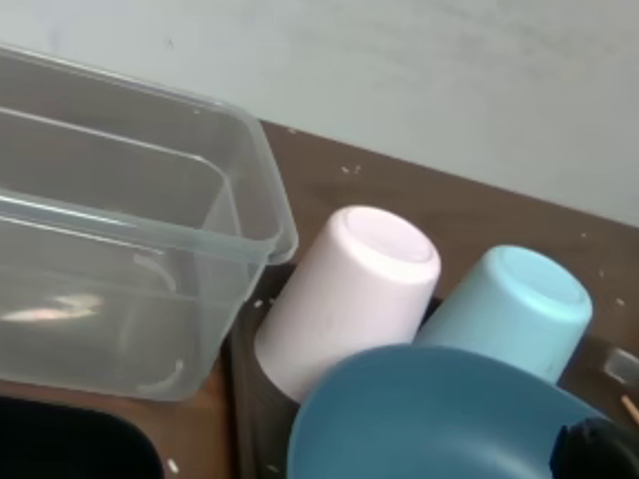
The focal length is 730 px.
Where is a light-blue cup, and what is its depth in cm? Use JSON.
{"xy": [515, 313], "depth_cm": 34.3}
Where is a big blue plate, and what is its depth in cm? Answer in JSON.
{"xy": [426, 424], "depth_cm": 34.2}
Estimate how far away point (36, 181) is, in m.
0.388
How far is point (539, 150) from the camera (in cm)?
65.8
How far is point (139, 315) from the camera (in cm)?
29.4
